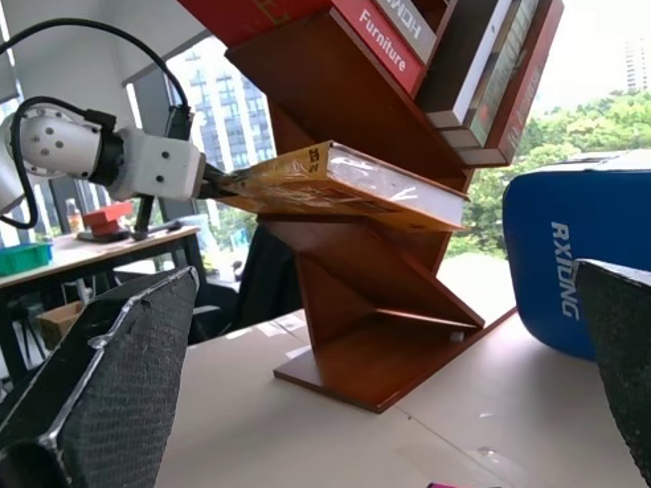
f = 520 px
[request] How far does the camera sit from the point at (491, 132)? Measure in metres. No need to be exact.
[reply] 0.49 m, roughly.
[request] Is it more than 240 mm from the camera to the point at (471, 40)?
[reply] Yes.
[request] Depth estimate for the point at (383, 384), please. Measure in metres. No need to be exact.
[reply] Around 0.47 m.
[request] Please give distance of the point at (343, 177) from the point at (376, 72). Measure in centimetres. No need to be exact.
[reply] Around 13 cm.
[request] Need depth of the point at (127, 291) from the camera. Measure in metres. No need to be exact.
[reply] It's roughly 0.08 m from the lens.
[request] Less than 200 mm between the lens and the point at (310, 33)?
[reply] No.
